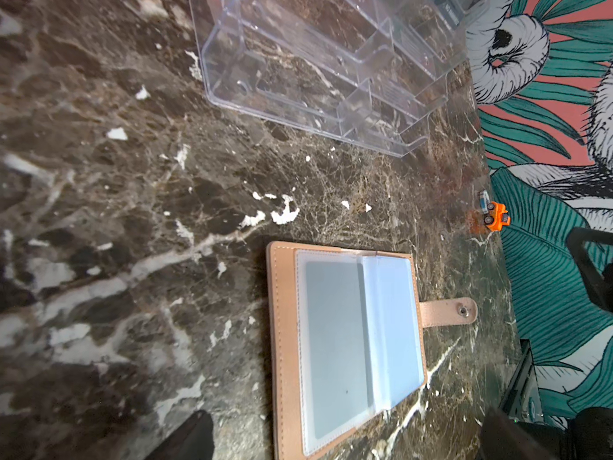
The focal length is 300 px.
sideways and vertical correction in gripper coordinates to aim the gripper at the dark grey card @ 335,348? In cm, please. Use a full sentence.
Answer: The sideways and vertical offset from the gripper's axis to the dark grey card @ 335,348 is 0.6 cm left and 3.2 cm down.
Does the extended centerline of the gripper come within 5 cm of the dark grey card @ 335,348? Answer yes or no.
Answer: yes
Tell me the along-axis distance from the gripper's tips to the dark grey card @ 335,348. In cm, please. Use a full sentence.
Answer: The approach-axis offset between the TCP and the dark grey card @ 335,348 is 6.6 cm.
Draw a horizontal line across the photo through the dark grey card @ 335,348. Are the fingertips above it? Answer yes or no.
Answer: No.
